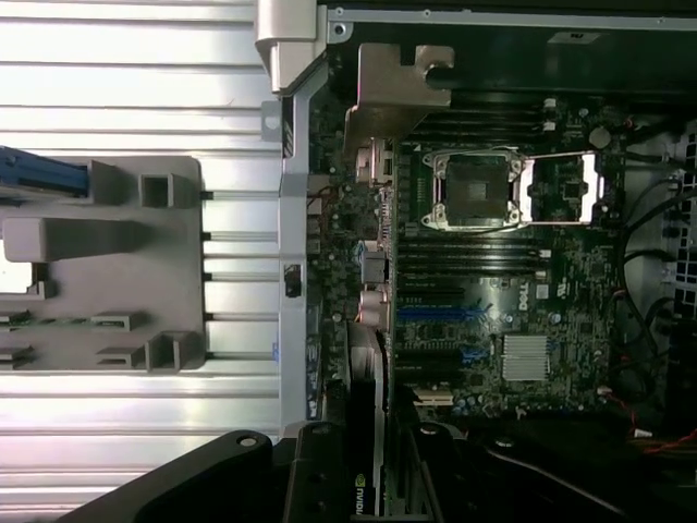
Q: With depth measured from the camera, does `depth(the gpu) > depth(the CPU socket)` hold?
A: No.
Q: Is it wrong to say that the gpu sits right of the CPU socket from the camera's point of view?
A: Yes.
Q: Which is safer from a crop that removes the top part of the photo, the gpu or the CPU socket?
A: The gpu.
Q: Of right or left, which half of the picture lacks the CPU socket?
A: Left.
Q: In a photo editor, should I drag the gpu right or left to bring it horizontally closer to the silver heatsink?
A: Right.
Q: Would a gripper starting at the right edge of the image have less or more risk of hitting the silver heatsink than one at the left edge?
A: More.
